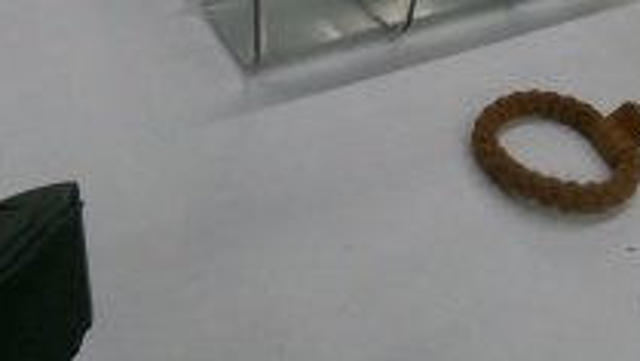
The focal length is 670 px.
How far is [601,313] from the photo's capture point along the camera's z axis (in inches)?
7.06

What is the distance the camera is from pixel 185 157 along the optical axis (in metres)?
0.209

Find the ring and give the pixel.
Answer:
(558, 154)

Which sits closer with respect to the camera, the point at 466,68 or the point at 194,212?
the point at 194,212

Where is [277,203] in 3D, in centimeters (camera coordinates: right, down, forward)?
(-1.3, 0.7, 19.9)

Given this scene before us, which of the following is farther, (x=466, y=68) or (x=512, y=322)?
(x=466, y=68)

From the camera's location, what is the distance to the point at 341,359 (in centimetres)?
16.5

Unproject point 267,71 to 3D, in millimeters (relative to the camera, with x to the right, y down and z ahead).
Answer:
(-19, -39, 241)

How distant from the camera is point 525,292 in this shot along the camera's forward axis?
18.3 cm

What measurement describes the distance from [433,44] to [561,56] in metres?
0.050

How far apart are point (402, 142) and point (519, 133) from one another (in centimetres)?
4.1

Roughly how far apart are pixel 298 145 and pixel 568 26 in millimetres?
134

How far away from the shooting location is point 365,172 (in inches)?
8.25

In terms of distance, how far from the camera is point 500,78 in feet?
0.813

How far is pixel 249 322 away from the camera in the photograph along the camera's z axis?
0.560ft

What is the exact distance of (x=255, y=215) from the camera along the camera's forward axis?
0.195 meters

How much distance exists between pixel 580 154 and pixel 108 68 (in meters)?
0.165
